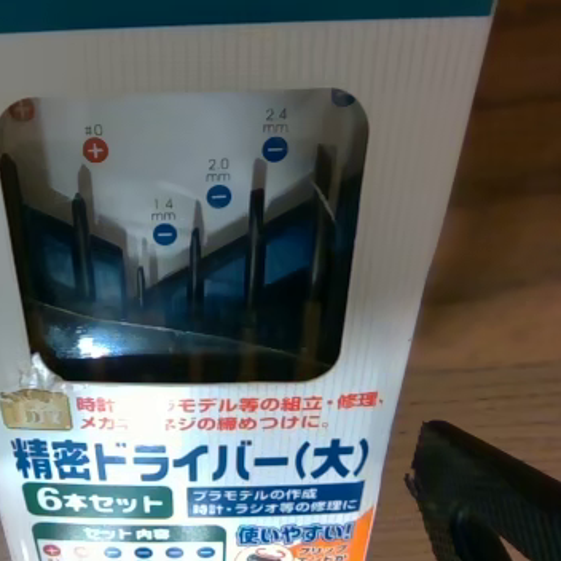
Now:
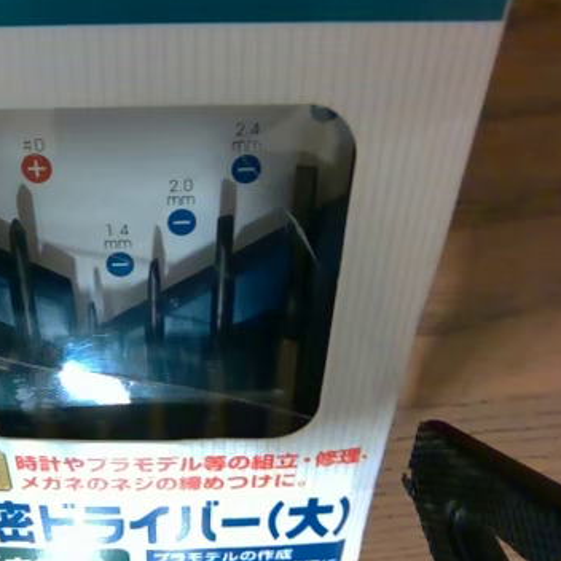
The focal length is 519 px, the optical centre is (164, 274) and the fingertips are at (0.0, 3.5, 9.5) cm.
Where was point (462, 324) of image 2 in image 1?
[470, 294]
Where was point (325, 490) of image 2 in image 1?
[346, 431]
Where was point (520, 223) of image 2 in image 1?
[520, 201]
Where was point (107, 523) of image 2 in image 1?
[154, 461]
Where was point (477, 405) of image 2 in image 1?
[486, 372]
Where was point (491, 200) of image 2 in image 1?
[493, 178]
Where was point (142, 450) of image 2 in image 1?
[185, 392]
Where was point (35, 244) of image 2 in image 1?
[93, 217]
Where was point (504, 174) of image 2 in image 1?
[505, 155]
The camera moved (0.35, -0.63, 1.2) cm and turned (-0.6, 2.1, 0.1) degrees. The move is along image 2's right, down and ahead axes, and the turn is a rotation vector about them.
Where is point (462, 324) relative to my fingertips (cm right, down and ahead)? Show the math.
Match in image 1: (470, 294)
Lens distortion: small
Without the rotation = (470, 294) rotated by (0.6, -2.1, -0.1) degrees = (445, 288)
Shift in y = 288 - 324 = -36 px
Pixels from centre = 288 - 274 = 14 px
Depth = (focal length * move down - pixels from centre * move ahead) / shift = (519 * (-0.63) - 14 * 1.2) / (-36) = (-326.97 - 16.8) / (-36) = -343.77 / (-36) = 9.5 cm
Right of the camera = (x - centre x) * depth / focal length = (462 - 164) * 9.5 / 519 = 5.5 cm
Down from the camera = (y - centre y) * depth / focal length = (324 - 274) * 9.5 / 519 = 0.9 cm
Offset = (right, down, depth) - fingertips = (5.5, 0.9, 9.5) - (0.0, 3.5, 9.5) = (5.5, -2.6, 0.0) cm
If I closed now, would that point be between the fingertips? no
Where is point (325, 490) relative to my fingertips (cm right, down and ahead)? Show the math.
Match in image 1: (346, 431)
Lens distortion: small
Without the rotation = (346, 431) rotated by (0.6, -2.1, -0.1) degrees = (325, 423)
Shift in y = 423 - 490 = -67 px
Pixels from centre = 423 - 274 = 149 px
Depth = (focal length * move down - pixels from centre * move ahead) / shift = (519 * (-0.63) - 149 * 1.2) / (-67) = (-326.97 - 178.8) / (-67) = -505.77 / (-67) = 7.5 cm
Right of the camera = (x - centre x) * depth / focal length = (325 - 164) * 7.5 / 519 = 2.3 cm
Down from the camera = (y - centre y) * depth / focal length = (490 - 274) * 7.5 / 519 = 3.1 cm
Offset = (right, down, depth) - fingertips = (2.3, 3.1, 7.5) - (0.0, 3.5, 9.5) = (2.3, -0.4, -2.0) cm
If I closed now, would that point be between the fingertips? maybe
